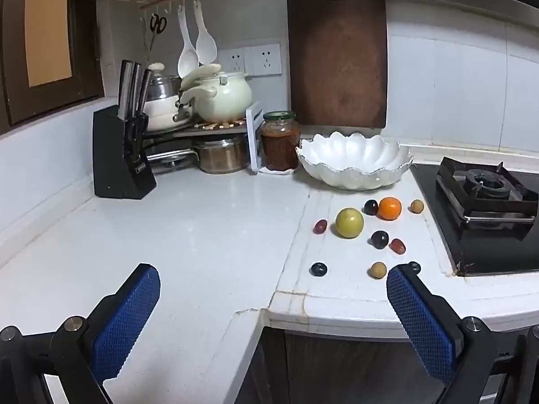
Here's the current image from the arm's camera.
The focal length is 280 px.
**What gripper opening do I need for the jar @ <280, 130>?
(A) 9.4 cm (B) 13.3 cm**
(A) 9.4 cm

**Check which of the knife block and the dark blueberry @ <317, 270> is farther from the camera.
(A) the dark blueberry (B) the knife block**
(B) the knife block

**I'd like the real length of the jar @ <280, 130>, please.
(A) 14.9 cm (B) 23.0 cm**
(A) 14.9 cm

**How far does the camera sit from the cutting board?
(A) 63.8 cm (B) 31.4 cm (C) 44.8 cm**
(A) 63.8 cm

